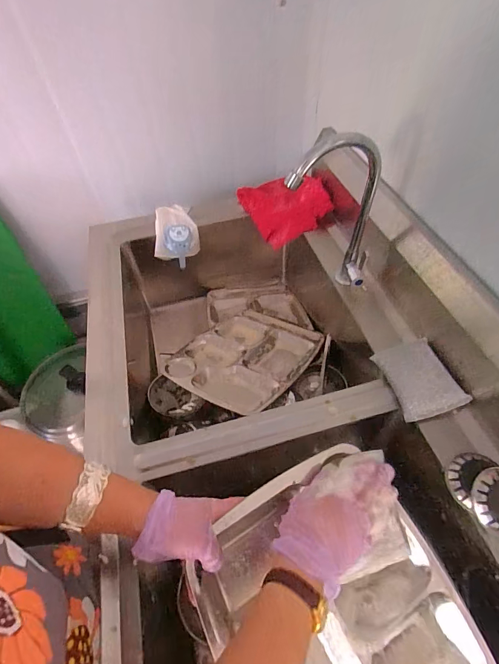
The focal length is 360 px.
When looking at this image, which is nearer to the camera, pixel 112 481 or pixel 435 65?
pixel 112 481

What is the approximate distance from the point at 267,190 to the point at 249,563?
29.78 inches

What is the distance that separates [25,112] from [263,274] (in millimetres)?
669

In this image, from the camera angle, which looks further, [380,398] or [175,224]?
[175,224]

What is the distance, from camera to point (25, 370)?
103.3 cm

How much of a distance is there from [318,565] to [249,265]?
784mm

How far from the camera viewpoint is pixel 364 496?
382mm

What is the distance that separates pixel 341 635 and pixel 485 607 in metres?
0.212

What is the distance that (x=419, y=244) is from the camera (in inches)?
22.36

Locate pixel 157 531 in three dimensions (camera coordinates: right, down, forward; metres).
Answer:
(-0.089, 0.194, 0.346)

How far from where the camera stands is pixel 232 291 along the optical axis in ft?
3.223

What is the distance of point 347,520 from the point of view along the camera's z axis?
0.363 meters

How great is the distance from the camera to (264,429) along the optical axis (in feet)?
1.705

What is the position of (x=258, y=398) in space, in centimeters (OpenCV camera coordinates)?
(1.8, 12.7, 67.7)

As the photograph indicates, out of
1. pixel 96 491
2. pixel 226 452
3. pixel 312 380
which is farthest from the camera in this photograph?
pixel 312 380

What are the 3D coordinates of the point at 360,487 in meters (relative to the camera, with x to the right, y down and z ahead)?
(0.119, 0.168, 0.382)

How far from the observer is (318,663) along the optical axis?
37.3 centimetres

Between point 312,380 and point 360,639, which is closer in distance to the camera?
point 360,639

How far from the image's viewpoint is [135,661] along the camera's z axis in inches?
16.10

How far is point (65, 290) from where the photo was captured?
3.789ft

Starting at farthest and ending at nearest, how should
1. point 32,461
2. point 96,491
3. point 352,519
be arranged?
point 352,519, point 96,491, point 32,461

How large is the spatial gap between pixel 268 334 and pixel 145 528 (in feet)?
1.765

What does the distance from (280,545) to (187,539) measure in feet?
0.302
